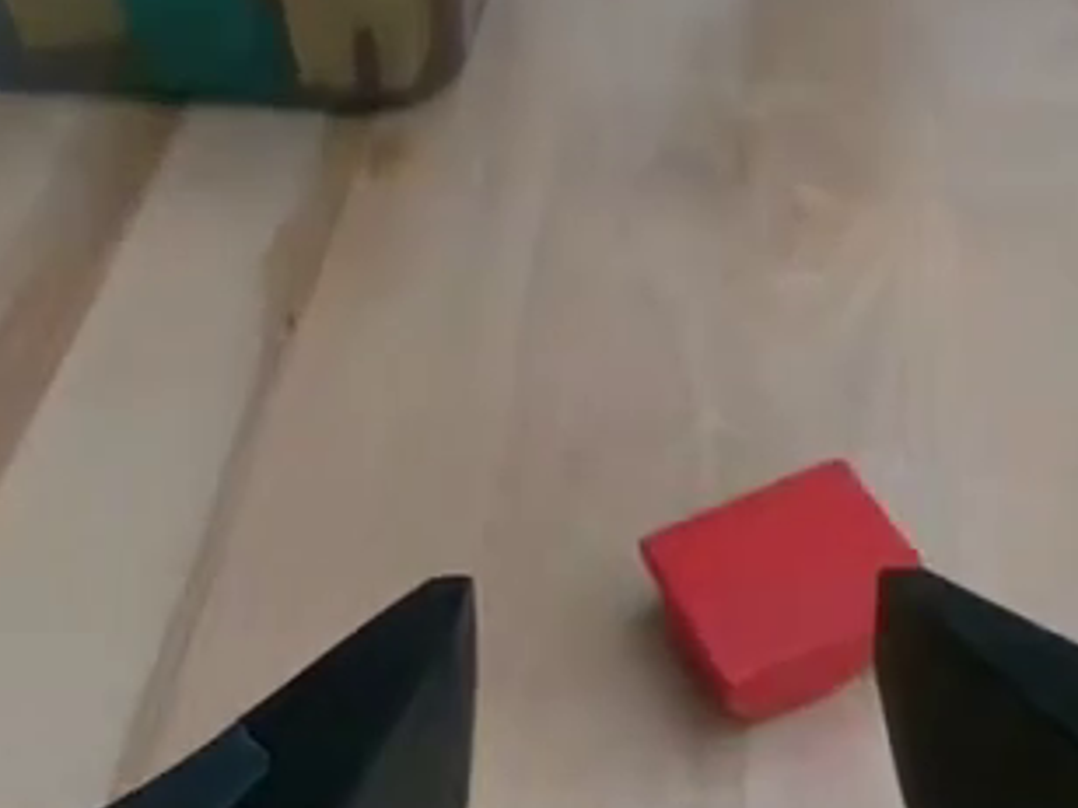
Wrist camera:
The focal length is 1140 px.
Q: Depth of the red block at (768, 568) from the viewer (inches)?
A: roughly 7.0 in
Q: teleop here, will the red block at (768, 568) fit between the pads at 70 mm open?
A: yes
